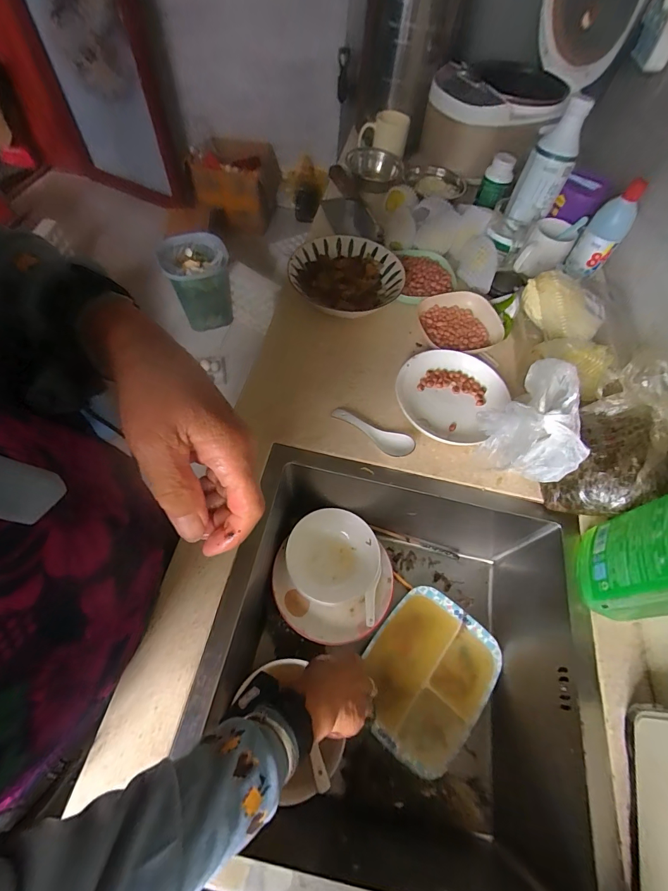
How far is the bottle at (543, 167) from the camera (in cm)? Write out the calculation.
Endpoints: (584, 95), (519, 224)
True span ≈ 26.8 cm
Span in the image = √((584 - 519)² + (224 - 95)²) = 144 px
Focal length ≈ 380 px
Depth = focal length × true span / span in the image = 380 × 26.8 / 144 = 70.7 cm
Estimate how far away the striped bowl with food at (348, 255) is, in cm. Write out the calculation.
Endpoints: (287, 276), (405, 276)
True span ≈ 21.7 cm
Span in the image = 405 - 287 = 118 px
Depth = focal length × true span / span in the image = 380 × 21.7 / 118 = 69.9 cm
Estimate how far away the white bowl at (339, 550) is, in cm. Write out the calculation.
Endpoints: (332, 508), (332, 605)
True span ≈ 16.3 cm
Span in the image = 605 - 508 = 97 px
Depth = focal length × true span / span in the image = 380 × 16.3 / 97 = 63.9 cm
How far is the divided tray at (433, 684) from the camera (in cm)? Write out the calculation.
Endpoints: (471, 617), (384, 747)
True span ≈ 24.5 cm
Span in the image = √((471 - 384)² + (747 - 617)²) = 156 px
Depth = focal length × true span / span in the image = 380 × 24.5 / 156 = 59.7 cm
